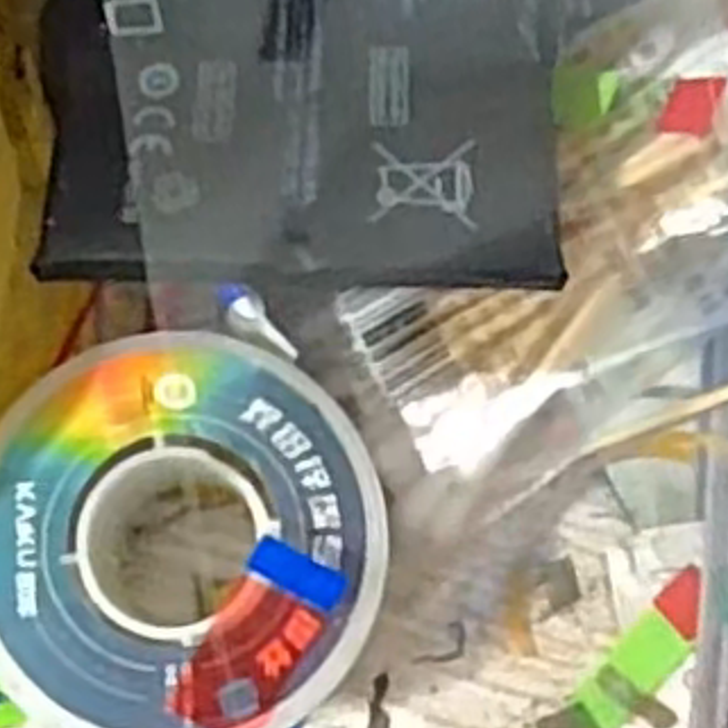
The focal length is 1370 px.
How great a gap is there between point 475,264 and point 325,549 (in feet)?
0.134

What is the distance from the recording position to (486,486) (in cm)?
19.5

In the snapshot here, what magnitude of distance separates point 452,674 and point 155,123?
9.0 centimetres

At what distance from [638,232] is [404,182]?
3.3 centimetres

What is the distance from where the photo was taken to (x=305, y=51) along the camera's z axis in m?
0.183

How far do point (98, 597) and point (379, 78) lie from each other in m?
0.077

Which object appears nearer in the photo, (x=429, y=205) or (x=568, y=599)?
(x=429, y=205)

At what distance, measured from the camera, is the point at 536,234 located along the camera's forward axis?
171mm

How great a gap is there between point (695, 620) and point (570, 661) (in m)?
0.019

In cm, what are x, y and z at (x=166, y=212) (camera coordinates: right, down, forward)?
(-2.5, -1.9, 17.1)

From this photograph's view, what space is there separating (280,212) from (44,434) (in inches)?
1.67

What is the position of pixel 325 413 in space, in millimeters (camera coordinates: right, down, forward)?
(-5, 6, 178)

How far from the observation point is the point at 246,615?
0.561ft

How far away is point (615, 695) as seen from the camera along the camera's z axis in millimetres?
201

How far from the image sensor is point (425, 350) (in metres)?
0.189

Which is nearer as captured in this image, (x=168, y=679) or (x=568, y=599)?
(x=168, y=679)

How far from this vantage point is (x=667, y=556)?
20.2 cm

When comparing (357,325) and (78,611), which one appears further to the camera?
(357,325)

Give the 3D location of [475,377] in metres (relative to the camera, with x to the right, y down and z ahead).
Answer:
(0.015, 0.002, 0.185)

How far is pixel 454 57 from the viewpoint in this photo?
182 millimetres

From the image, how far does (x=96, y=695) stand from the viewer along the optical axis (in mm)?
170
